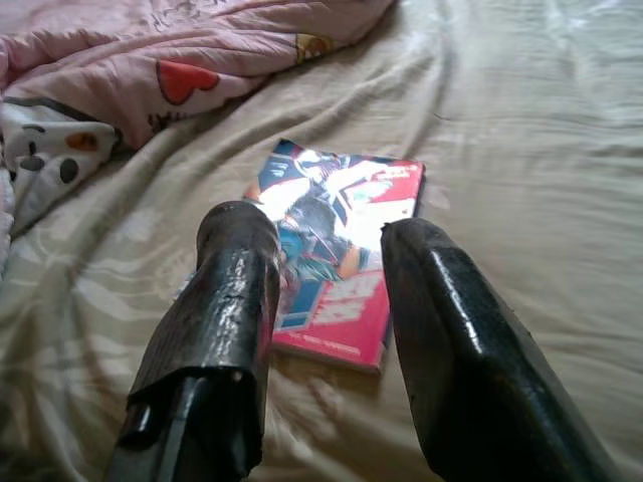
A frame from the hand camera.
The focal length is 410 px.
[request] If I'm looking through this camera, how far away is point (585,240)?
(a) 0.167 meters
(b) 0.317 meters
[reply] b
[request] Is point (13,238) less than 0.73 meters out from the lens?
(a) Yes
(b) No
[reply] a
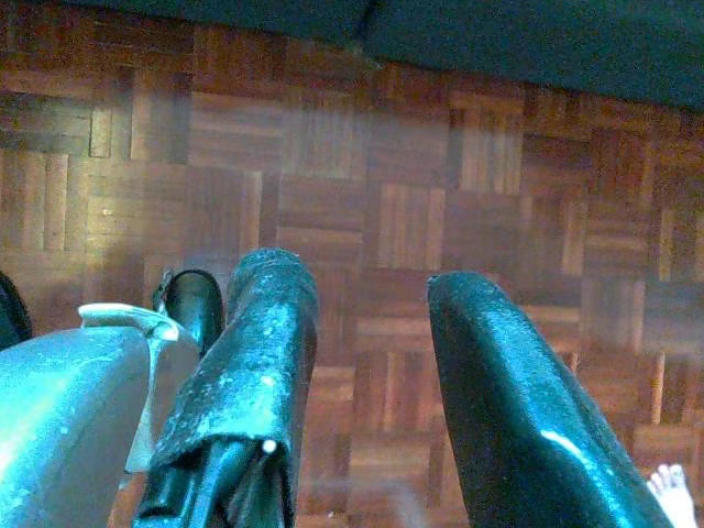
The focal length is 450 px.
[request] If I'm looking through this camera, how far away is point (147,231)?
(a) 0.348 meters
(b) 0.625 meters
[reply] b
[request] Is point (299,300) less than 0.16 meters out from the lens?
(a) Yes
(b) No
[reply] a
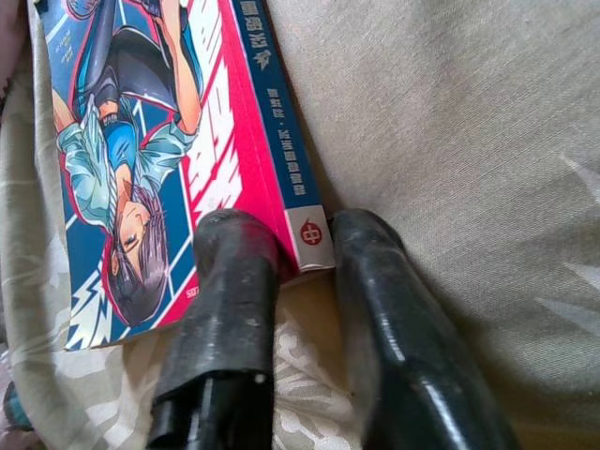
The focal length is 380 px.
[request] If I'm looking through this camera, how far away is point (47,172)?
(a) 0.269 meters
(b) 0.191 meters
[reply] a
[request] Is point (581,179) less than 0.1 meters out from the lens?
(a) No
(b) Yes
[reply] b
